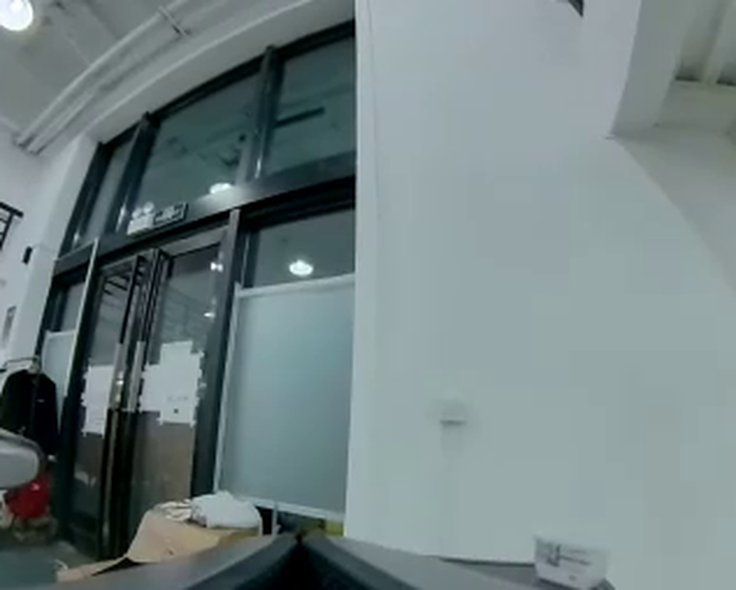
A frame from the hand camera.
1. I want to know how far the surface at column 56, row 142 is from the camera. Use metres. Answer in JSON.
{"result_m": 3.608}
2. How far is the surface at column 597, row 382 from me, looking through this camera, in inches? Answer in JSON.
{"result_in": 43.2}
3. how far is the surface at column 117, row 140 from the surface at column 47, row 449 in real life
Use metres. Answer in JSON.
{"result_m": 3.769}
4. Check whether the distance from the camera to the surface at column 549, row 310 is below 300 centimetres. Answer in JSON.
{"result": true}
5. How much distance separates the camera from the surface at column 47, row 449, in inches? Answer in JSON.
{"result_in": 75.1}
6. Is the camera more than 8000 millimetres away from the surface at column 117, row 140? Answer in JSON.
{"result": false}
